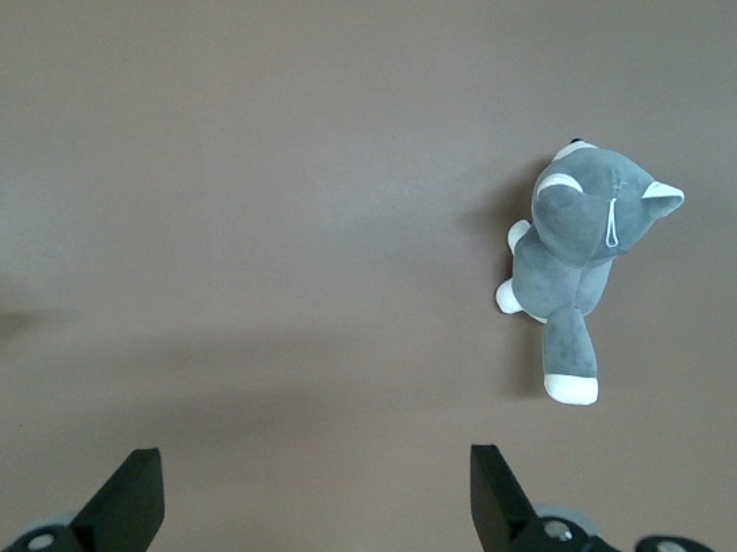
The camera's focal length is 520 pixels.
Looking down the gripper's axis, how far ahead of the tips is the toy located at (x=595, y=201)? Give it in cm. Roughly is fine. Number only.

33

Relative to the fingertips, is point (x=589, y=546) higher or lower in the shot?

lower

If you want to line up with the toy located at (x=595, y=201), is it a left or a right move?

right

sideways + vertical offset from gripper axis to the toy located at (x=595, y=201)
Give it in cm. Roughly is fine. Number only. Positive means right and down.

(24, -8)

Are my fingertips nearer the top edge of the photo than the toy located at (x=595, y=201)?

no

